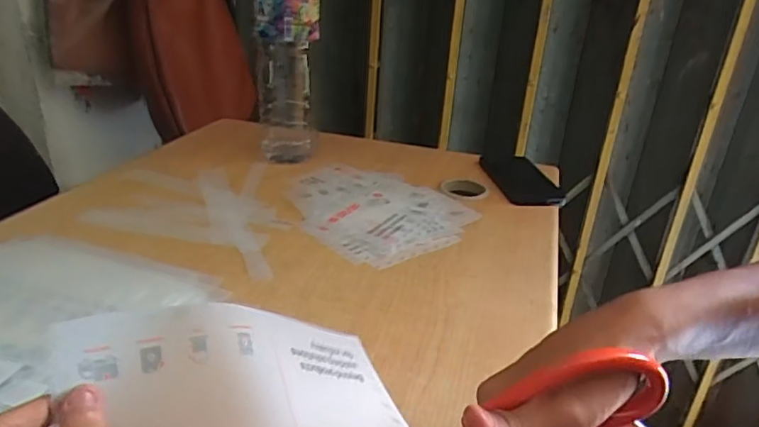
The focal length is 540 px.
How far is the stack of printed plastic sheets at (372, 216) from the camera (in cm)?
67.0
